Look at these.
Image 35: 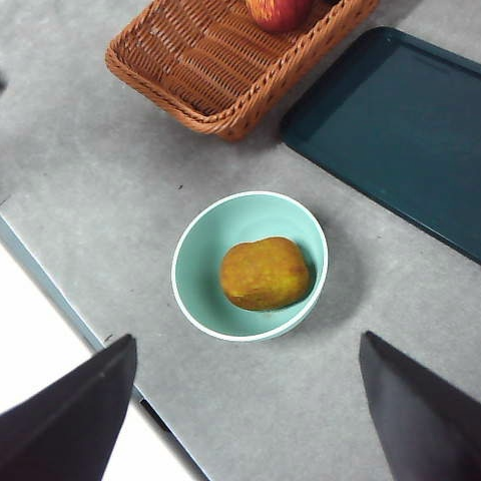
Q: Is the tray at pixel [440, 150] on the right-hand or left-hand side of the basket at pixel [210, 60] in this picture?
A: right
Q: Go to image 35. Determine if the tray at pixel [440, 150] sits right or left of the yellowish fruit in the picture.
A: right
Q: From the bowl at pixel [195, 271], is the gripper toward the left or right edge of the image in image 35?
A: right
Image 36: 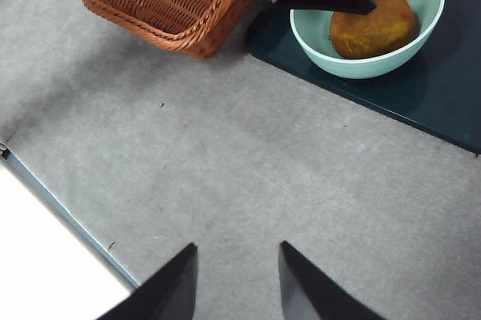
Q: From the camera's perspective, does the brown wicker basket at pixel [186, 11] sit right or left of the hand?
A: left
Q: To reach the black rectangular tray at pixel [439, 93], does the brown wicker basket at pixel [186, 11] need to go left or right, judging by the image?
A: right
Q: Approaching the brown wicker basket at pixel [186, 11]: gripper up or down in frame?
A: up
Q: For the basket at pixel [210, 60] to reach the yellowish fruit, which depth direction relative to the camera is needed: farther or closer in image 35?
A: closer
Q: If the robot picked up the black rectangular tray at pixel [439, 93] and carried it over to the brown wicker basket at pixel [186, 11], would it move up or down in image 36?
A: up
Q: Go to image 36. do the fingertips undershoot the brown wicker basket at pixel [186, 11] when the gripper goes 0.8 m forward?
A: No.
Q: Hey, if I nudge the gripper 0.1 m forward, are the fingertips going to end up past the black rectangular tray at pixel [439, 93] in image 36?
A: No.
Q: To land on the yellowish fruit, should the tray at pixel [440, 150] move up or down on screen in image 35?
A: down
